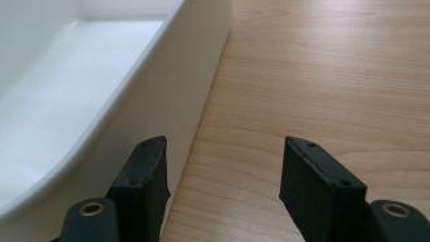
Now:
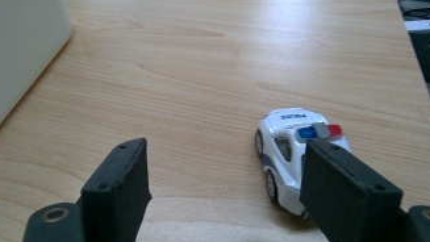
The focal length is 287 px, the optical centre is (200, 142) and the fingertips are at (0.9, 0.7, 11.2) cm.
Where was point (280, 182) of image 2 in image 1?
out of view
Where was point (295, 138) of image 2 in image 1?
out of view
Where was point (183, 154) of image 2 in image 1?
[381, 115]
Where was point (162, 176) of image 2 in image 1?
[370, 134]
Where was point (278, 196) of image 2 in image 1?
out of view
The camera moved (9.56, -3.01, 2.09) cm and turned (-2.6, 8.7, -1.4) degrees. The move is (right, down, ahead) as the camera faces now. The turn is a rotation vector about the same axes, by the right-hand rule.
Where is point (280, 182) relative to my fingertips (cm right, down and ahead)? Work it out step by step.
Match in image 1: out of view, so can't triangulate
Depth by eye ≈ 13.4 cm
Right of the camera = (x - centre x) · depth / focal length = (280 - 200) · 13.4 / 287 = 3.7 cm
Down from the camera = (y - centre y) · depth / focal length = (182 - 142) · 13.4 / 287 = 1.9 cm
Offset = (right, down, depth) - fingertips = (3.7, 1.9, 13.4) - (0.9, 0.7, 11.2) = (2.8, 1.2, 2.2) cm
Between the fingers? no
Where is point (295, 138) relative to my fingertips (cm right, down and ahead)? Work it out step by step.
Match in image 1: out of view, so can't triangulate
Depth by eye ≈ 13.2 cm
Right of the camera = (x - centre x) · depth / focal length = (295 - 200) · 13.2 / 287 = 4.4 cm
Down from the camera = (y - centre y) · depth / focal length = (138 - 142) · 13.2 / 287 = -0.2 cm
Offset = (right, down, depth) - fingertips = (4.4, -0.2, 13.2) - (0.9, 0.7, 11.2) = (3.5, -0.9, 2.0) cm
Between the fingers? no
